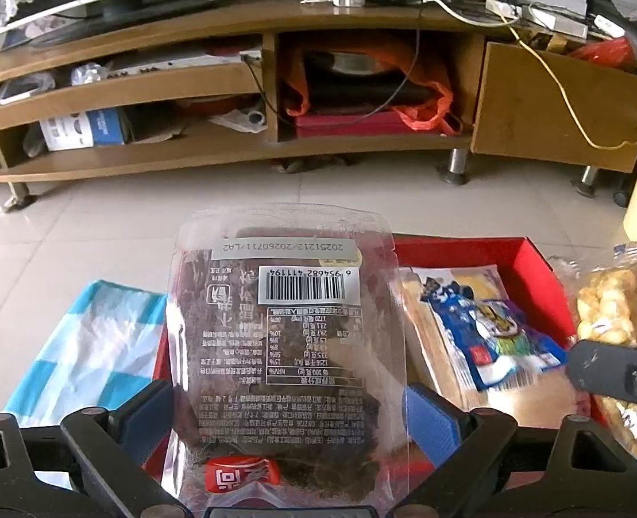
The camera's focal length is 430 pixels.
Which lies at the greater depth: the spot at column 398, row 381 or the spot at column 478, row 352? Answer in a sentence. The spot at column 478, row 352 is the farther one.
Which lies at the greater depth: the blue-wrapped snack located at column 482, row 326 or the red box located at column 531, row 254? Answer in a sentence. The red box is the farther one.
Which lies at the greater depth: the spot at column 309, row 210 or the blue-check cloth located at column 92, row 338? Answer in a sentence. The blue-check cloth located at column 92, row 338 is the farther one.
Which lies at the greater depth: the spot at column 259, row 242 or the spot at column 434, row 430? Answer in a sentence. The spot at column 259, row 242 is the farther one.
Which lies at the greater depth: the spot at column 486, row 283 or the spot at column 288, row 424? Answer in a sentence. The spot at column 486, row 283 is the farther one.
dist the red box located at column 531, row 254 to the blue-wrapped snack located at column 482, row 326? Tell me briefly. Just about 10.7 cm.
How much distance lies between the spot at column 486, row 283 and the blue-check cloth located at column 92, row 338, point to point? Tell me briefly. About 31.6 cm.
